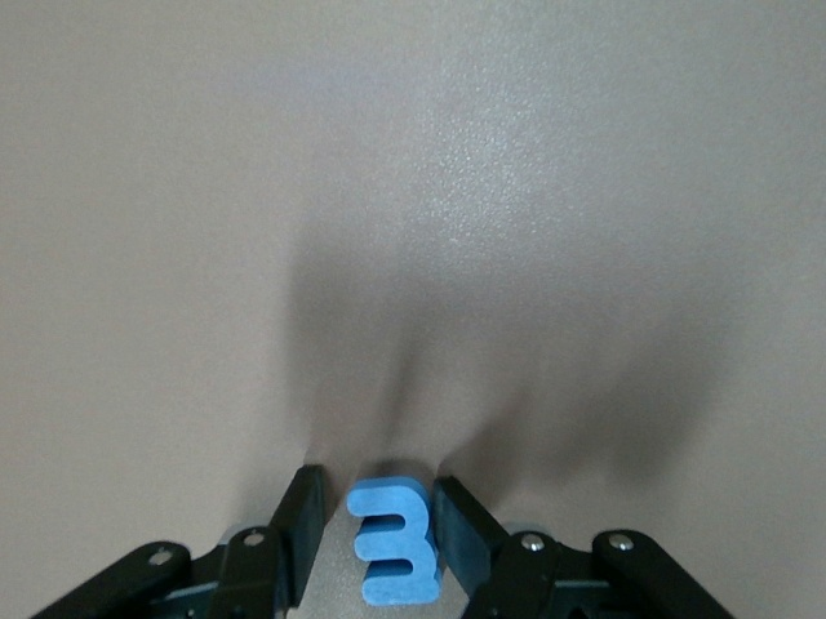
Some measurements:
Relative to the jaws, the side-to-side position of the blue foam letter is 0.5 cm to the right.
